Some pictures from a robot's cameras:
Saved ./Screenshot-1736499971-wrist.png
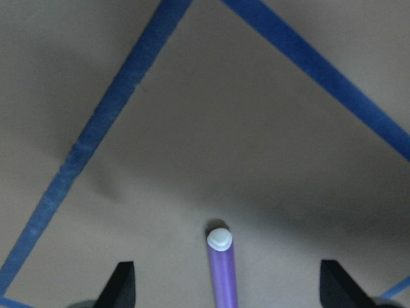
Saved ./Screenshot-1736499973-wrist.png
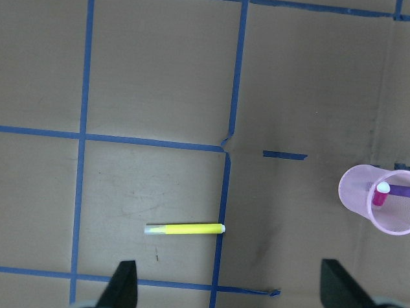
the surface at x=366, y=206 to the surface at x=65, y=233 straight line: 0.469 m
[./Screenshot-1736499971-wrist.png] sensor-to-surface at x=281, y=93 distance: 0.145 m
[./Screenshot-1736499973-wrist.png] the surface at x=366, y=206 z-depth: 0.410 m
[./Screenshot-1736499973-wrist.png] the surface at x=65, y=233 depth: 0.503 m
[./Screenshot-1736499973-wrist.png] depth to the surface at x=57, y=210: 0.499 m
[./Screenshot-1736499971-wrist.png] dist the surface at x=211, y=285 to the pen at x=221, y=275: 0.023 m
